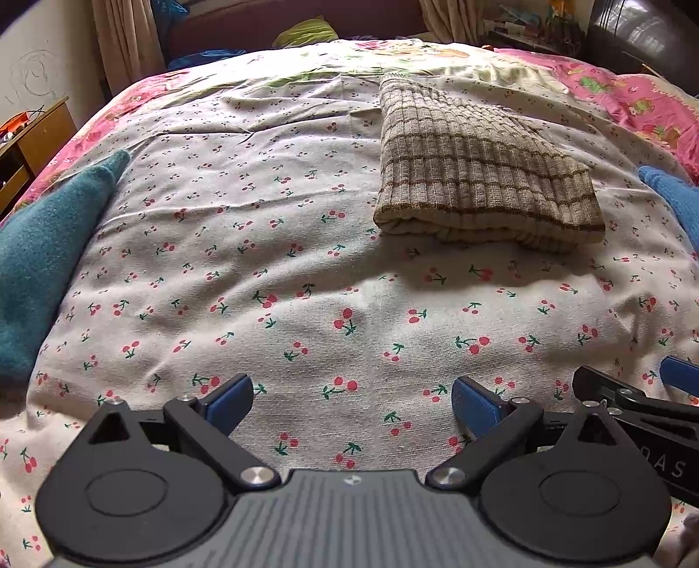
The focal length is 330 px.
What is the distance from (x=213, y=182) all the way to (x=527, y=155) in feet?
1.046

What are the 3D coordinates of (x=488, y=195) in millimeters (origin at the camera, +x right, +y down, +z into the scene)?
(101, -80, 219)

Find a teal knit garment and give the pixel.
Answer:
[44, 262]

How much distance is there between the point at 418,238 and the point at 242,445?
18.6 cm

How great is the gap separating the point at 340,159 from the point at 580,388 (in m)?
0.298

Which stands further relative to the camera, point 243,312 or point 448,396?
point 243,312

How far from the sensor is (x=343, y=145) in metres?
0.331

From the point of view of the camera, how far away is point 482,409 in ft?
0.357

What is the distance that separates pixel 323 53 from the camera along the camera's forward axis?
2.435 feet

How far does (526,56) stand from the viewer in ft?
2.337

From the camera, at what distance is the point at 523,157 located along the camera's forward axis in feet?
0.759

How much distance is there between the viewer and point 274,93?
48.3 cm

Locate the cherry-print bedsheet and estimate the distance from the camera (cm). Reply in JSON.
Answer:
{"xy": [305, 270], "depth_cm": 23.1}

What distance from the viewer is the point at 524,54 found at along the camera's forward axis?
2.434ft

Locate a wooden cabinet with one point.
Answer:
(30, 144)

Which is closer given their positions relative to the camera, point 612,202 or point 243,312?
point 243,312

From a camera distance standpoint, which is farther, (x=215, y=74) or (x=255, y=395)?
(x=215, y=74)

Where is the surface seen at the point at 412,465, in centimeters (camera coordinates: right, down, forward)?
(2.7, 7.5, 13.4)

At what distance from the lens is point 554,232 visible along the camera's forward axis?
0.210 meters

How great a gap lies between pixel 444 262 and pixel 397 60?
638mm

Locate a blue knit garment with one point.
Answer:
(673, 197)
